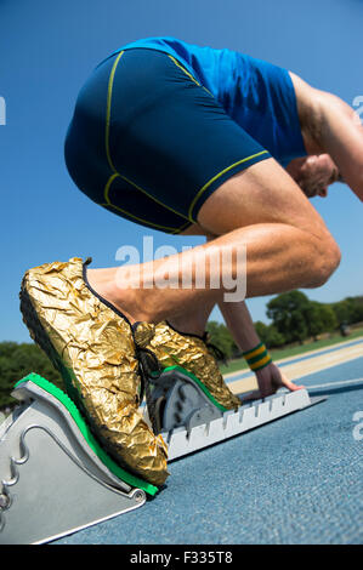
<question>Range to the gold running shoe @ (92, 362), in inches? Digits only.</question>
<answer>25.9</answer>
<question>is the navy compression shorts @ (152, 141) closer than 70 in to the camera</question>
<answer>yes</answer>
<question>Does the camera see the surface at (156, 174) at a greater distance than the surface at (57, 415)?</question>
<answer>yes</answer>
